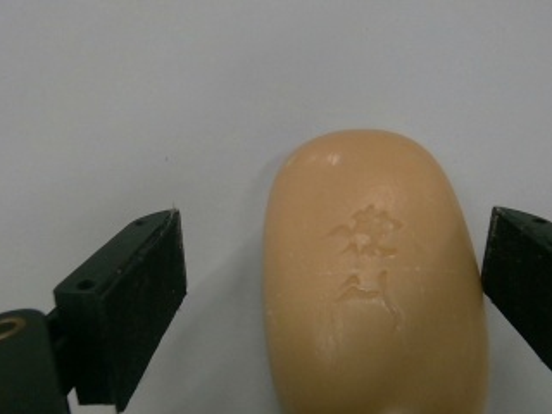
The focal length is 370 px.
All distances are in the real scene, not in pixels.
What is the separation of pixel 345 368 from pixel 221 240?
59mm

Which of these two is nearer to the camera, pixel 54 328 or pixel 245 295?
pixel 54 328

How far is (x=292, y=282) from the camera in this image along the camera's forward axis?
98 millimetres

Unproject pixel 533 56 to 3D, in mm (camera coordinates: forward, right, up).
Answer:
(141, 101, 59)

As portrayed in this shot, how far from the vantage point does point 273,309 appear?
99mm

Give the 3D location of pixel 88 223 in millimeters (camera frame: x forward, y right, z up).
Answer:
(135, -66, -6)

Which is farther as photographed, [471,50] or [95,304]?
[471,50]

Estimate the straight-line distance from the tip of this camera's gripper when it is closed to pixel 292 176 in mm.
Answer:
19

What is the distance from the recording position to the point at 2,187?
0.146m

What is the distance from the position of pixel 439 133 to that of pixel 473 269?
62 mm

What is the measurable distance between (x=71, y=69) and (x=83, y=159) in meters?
0.049

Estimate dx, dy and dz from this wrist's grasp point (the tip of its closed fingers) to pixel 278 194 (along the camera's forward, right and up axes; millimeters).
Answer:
(0, -15, 10)

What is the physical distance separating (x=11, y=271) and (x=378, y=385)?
125 mm

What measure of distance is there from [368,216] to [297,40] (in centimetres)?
9.5

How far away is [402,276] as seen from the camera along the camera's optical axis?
3.63 inches

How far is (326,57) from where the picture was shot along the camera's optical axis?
15.2cm

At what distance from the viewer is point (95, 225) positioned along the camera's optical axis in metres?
0.135

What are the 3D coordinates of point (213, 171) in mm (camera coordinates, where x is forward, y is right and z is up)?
(138, -23, 13)

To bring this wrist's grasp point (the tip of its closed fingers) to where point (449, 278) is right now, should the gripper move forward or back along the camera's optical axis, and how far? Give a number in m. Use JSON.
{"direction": "back", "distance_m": 0.019}

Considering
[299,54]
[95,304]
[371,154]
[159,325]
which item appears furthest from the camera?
[299,54]

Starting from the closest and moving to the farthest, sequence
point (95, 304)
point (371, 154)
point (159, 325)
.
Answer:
1. point (95, 304)
2. point (159, 325)
3. point (371, 154)

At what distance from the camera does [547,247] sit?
0.070m

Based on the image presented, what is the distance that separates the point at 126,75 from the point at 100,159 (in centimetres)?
4.1

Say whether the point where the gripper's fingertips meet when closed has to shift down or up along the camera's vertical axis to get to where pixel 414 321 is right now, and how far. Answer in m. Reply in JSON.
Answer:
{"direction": "down", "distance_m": 0.021}

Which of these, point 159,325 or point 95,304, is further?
point 159,325

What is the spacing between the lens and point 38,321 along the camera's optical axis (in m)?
0.064

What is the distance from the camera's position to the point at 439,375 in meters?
0.085
